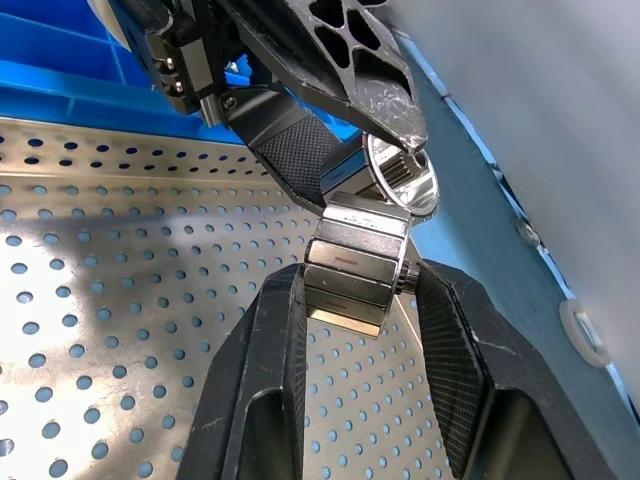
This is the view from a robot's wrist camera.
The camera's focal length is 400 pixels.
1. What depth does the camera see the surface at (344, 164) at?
13 centimeters
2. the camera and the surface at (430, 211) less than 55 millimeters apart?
no
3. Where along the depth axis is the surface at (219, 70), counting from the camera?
13 centimeters
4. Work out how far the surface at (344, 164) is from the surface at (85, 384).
15 centimeters
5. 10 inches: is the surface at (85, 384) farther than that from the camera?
no
